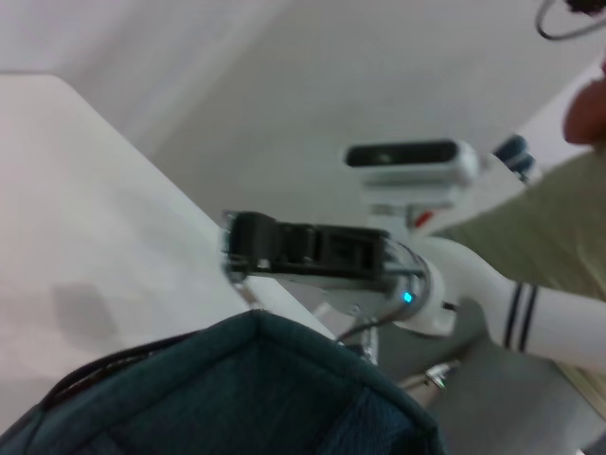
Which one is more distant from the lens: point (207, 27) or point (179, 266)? Point (207, 27) is the farther one.
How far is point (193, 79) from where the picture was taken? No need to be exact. It's about 126 cm away.
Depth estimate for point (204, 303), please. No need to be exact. Estimated at 60 cm.
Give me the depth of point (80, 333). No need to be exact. About 44 cm from the camera.
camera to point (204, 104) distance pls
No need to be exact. Roughly 149 cm from the viewpoint.
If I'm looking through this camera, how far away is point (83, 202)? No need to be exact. Roughly 57 cm from the viewpoint.
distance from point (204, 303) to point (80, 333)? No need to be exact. It's about 18 cm.
